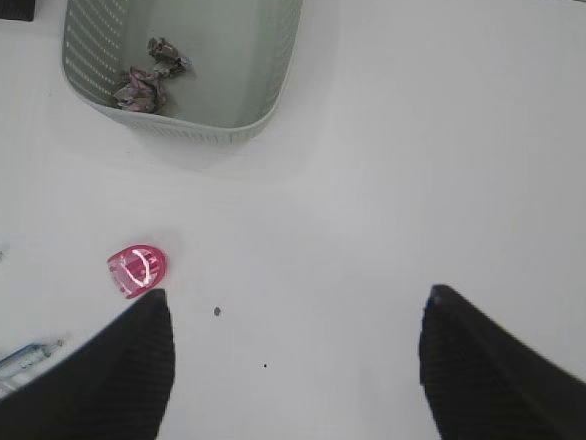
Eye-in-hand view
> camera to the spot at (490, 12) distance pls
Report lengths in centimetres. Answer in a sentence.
It's about 45.0 cm away.
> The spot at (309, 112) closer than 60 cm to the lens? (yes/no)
Yes.
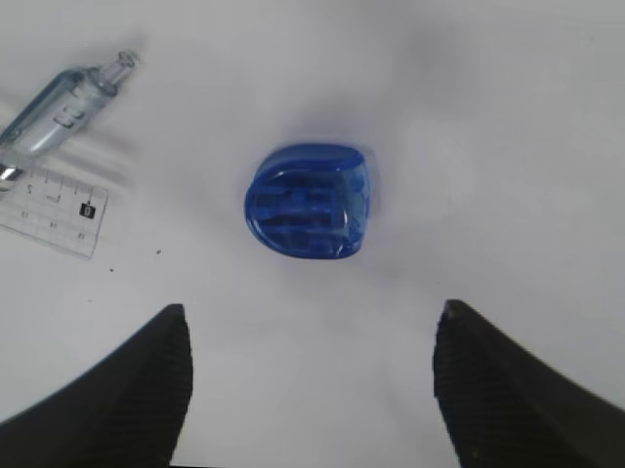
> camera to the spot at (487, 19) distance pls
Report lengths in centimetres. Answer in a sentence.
It's about 14.1 cm away.
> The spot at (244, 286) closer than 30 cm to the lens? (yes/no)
Yes.
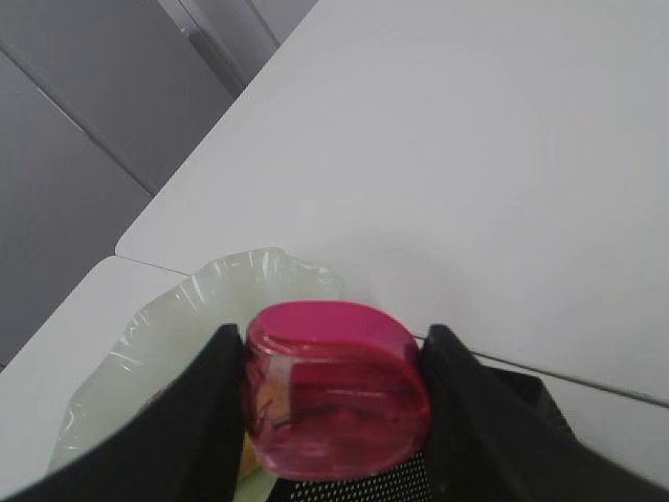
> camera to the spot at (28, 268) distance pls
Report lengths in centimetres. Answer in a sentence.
It's about 99.8 cm away.
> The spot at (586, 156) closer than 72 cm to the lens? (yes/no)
Yes.
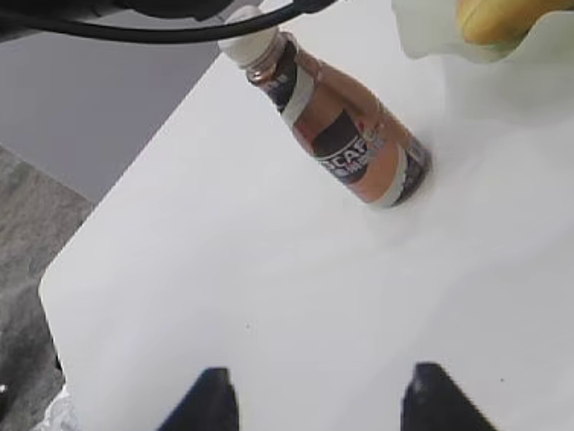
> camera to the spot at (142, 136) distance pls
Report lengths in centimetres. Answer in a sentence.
It's about 136.9 cm away.
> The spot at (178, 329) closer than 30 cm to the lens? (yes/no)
No.
